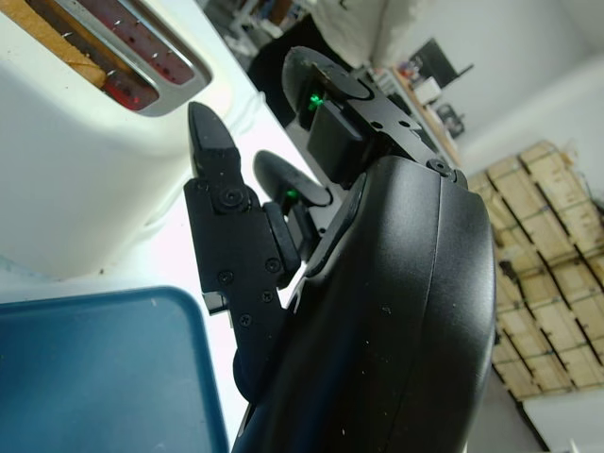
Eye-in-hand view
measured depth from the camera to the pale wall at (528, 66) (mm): 2476
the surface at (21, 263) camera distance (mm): 190
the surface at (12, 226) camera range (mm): 160
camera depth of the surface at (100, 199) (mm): 149
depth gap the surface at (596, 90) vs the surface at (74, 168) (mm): 2125
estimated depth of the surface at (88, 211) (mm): 155
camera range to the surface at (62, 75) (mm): 105
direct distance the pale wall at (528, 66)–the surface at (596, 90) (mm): 570
